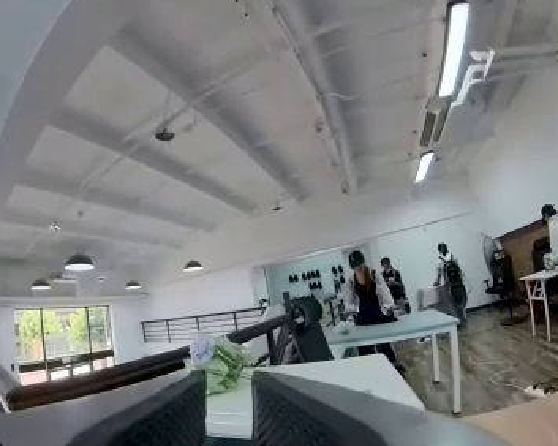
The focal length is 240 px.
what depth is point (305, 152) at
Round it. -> 182 in
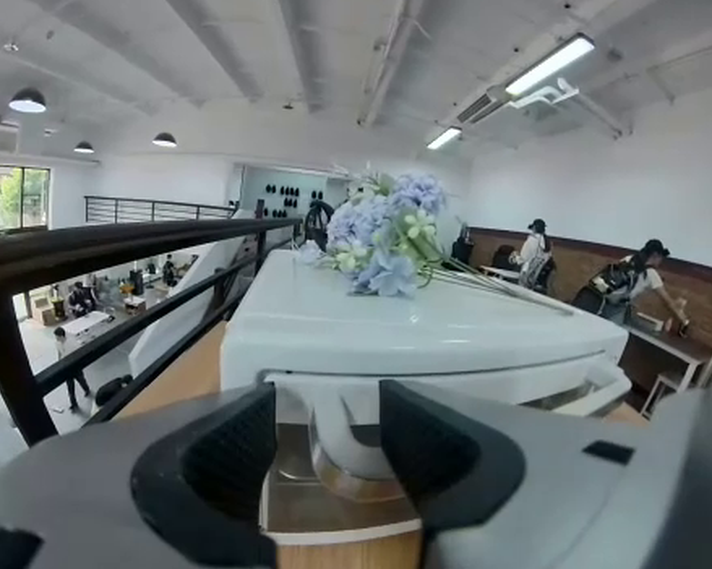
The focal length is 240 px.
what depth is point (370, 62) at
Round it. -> 112 in
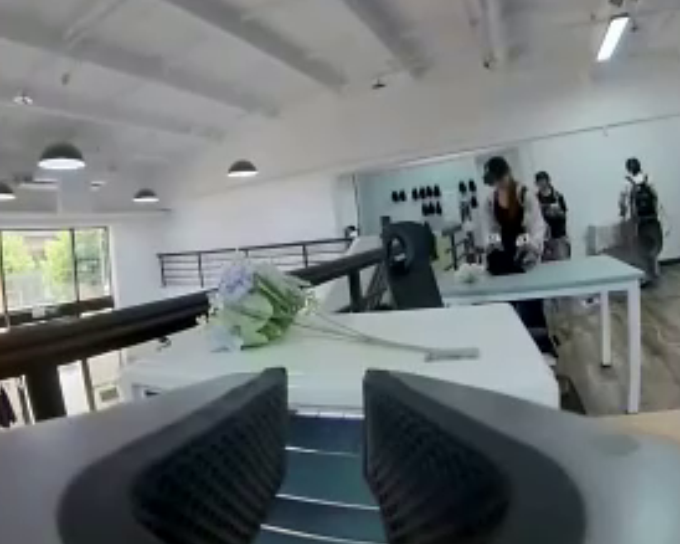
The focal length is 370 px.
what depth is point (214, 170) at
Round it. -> 282 in
